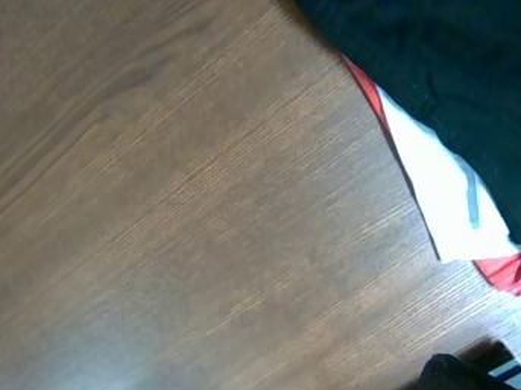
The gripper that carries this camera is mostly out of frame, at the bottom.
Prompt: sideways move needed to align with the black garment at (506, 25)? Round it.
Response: Something like 7 in to the right.

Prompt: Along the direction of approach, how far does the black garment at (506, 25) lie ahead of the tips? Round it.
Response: Roughly 9 in.

